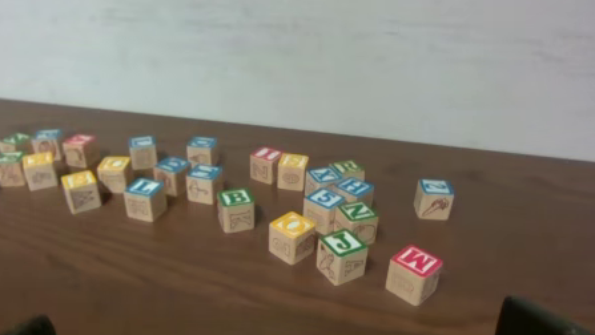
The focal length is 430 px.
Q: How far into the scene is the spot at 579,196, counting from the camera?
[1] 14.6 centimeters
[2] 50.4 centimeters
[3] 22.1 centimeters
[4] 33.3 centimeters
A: 2
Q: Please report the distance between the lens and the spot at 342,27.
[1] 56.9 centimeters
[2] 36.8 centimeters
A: 1
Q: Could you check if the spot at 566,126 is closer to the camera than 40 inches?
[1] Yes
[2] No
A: 1
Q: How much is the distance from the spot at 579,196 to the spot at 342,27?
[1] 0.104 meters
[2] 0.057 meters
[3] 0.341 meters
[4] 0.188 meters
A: 3
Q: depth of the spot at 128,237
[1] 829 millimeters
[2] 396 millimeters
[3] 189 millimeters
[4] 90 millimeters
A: 2
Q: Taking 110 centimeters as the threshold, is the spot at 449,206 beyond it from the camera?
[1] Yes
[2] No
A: 2
